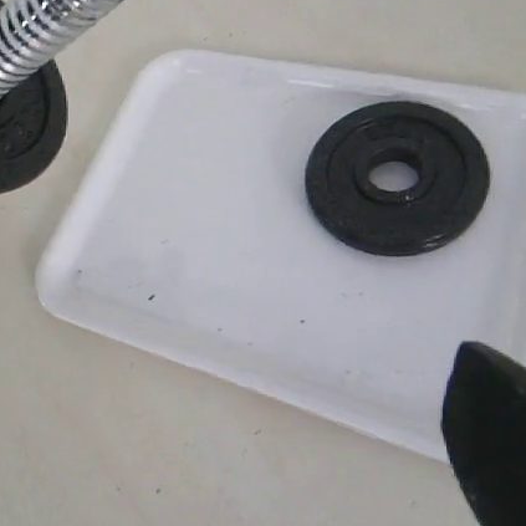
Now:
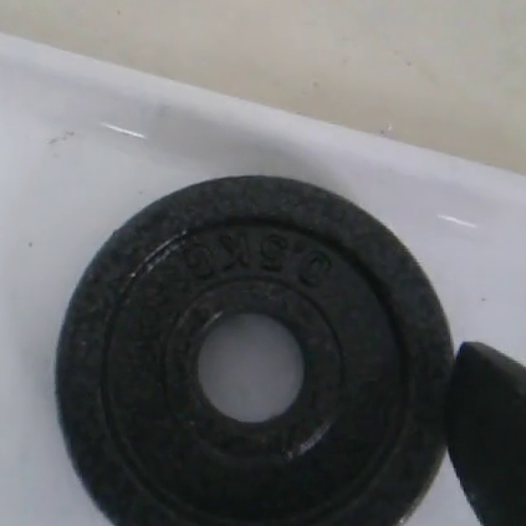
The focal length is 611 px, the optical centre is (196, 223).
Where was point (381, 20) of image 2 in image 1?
[431, 46]
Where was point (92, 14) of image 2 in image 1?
[302, 55]
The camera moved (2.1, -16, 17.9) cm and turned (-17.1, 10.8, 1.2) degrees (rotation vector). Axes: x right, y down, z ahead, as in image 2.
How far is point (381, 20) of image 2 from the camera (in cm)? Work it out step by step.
In image 1: (431, 46)
Lens distortion: small
With the camera's turn undone = (431, 46) rotated by (17.1, -10.8, -1.2) degrees = (323, -165)
Shift in y = -165 − 20 = -185 px
Pixels from centre = -165 − 223 = -388 px
Depth = (focal length × move down − pixels from centre × move ahead) / shift = (611 × (-16) − (-388) × 17.9) / (-185) = (-9776 − (-6945.2)) / (-185) = -2830.8 / (-185) = 15.3 cm
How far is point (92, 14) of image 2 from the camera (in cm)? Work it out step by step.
In image 1: (302, 55)
Lens distortion: small
With the camera's turn undone = (302, 55) rotated by (17.1, -10.8, -1.2) degrees = (186, -163)
Shift in y = -163 − 14 = -177 px
Pixels from centre = -163 − 223 = -386 px
Depth = (focal length × move down − pixels from centre × move ahead) / shift = (611 × (-16) − (-386) × 17.9) / (-177) = (-9776 − (-6909.4)) / (-177) = -2866.6 / (-177) = 16.2 cm
